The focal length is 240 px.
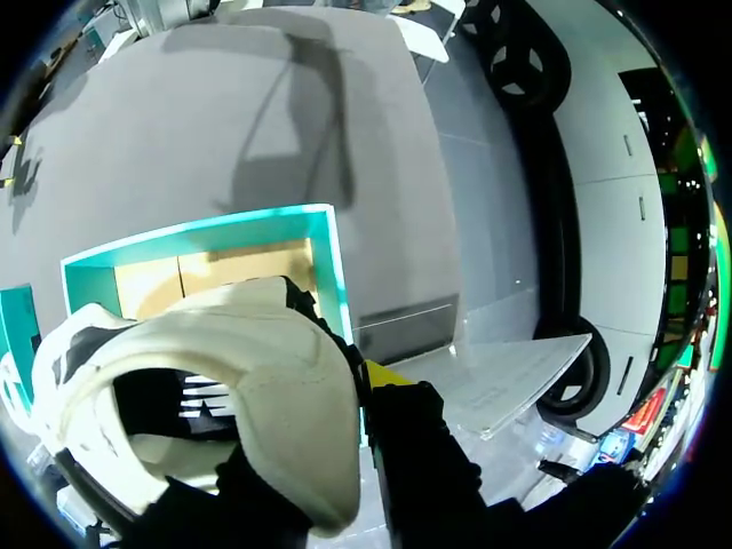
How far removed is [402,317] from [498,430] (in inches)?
11.96

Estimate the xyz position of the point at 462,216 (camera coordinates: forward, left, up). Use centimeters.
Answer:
(138.3, -66.3, 34.9)

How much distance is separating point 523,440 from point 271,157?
10.821ft

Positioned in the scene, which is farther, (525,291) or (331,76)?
(525,291)

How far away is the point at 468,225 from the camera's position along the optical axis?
55.10 inches

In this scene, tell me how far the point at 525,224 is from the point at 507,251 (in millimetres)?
369

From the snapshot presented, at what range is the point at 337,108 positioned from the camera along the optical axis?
0.368 metres

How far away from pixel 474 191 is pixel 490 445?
2152 mm

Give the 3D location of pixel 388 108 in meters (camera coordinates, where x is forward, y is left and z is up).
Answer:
(0.398, -0.064, 0.327)

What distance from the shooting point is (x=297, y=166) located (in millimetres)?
355

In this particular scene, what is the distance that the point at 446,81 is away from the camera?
1.345 meters

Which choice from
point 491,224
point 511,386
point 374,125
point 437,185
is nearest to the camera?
point 511,386

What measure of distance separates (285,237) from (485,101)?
220.2 centimetres

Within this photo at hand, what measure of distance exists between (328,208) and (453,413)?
0.220 m

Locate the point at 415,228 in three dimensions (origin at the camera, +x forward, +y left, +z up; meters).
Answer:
(0.423, -0.107, 0.080)

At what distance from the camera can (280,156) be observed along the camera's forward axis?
0.345m

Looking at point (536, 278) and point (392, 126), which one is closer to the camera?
point (392, 126)

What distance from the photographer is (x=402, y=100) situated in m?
0.407

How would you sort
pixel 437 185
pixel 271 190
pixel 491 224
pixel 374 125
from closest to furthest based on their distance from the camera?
pixel 271 190 → pixel 374 125 → pixel 437 185 → pixel 491 224

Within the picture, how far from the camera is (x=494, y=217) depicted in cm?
148.0

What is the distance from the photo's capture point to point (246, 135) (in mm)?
324

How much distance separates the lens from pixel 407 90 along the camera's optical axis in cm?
41.1
